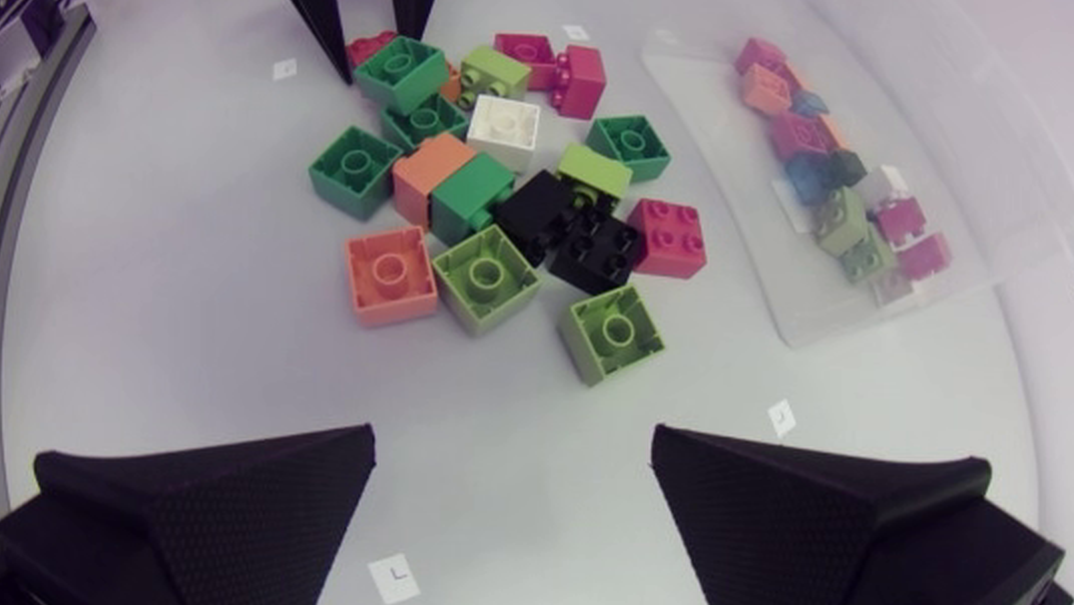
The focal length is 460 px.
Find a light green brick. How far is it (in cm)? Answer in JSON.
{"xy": [610, 335], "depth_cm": 19.0}
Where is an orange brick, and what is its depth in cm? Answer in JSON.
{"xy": [766, 93], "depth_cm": 26.6}
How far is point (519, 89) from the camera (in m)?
0.21
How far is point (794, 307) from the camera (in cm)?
22.6
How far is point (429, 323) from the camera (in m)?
0.19
